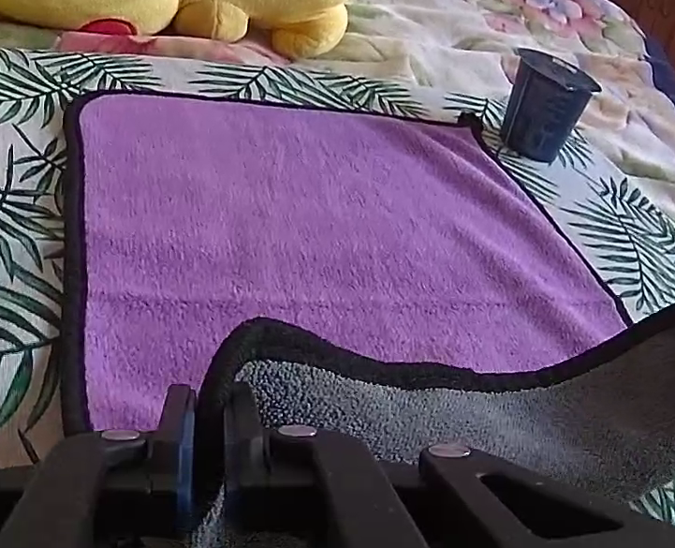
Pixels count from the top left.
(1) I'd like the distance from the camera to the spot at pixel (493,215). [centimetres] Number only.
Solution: 40.2
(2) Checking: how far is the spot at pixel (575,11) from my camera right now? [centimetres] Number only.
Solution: 96.0
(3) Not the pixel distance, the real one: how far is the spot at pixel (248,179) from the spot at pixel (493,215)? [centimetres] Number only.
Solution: 14.6
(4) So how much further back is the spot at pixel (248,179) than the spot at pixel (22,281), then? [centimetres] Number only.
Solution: 10.3
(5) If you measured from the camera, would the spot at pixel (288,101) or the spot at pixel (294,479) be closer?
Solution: spot at pixel (294,479)
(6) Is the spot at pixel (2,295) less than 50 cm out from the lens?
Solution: Yes.
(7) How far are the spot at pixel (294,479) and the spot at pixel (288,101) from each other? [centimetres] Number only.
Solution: 38.9
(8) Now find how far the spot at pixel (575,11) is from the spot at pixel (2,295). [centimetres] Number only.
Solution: 95.8
